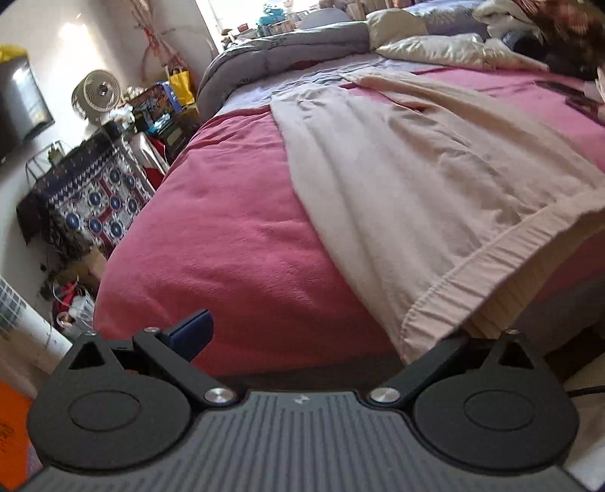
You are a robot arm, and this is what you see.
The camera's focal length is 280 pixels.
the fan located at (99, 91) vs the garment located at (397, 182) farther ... fan
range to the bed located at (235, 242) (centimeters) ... 23
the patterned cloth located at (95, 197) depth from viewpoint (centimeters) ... 103
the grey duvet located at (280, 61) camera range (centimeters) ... 95
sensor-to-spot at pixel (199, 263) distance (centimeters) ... 22
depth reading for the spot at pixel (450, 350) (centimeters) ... 8
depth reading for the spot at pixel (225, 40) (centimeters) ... 224
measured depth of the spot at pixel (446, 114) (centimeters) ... 28
